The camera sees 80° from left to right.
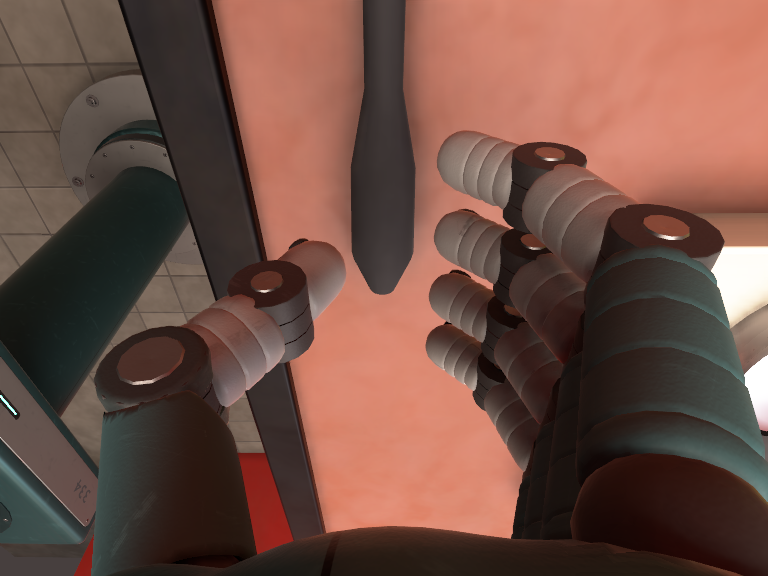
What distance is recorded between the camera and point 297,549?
0.04m

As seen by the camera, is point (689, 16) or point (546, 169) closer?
point (546, 169)

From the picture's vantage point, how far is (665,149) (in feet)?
0.63

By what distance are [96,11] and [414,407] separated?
104.2 centimetres

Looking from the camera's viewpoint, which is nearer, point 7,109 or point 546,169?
point 546,169

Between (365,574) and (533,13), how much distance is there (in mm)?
181

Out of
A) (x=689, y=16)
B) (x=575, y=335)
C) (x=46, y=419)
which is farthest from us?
(x=46, y=419)

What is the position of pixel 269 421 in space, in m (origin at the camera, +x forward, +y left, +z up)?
(0.303, 0.075, -0.088)

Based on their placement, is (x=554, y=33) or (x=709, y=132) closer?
(x=554, y=33)

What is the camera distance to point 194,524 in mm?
72

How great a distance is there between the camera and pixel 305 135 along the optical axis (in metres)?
0.19

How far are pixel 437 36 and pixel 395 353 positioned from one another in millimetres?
167

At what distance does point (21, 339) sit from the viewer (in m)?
0.59

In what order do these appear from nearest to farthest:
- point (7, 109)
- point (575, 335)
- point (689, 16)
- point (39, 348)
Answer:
point (575, 335) → point (689, 16) → point (39, 348) → point (7, 109)

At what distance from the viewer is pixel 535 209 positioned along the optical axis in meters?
0.10

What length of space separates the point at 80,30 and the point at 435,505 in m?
1.10

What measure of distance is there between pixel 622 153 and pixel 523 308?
0.396 ft

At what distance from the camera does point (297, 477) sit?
0.35 metres

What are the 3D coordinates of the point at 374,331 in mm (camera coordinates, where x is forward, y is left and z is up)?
(260, 5, -25)

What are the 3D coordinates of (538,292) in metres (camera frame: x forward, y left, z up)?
(0.106, -0.036, -0.001)

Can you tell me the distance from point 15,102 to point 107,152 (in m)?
0.29

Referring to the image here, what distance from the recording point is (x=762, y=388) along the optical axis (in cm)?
24.2

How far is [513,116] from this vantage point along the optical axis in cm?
18.3
